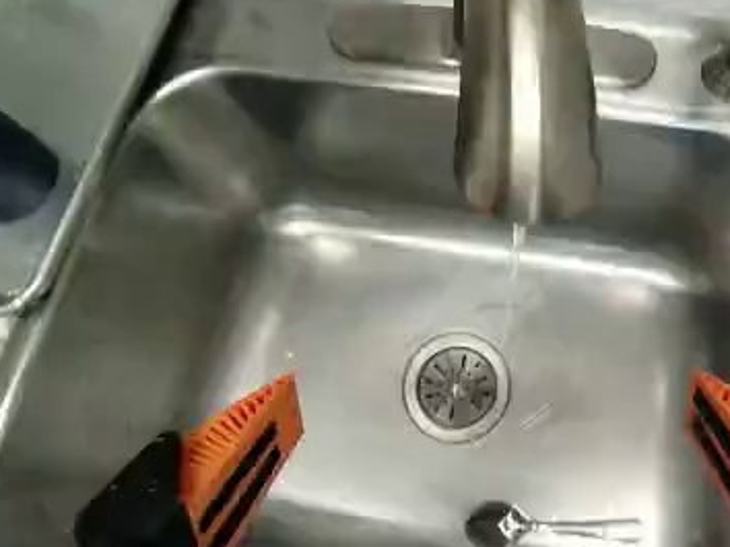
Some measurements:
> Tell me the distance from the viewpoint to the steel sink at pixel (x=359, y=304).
55.8 cm
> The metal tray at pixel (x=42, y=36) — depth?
48.4 cm
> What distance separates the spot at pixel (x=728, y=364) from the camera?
39.3 cm
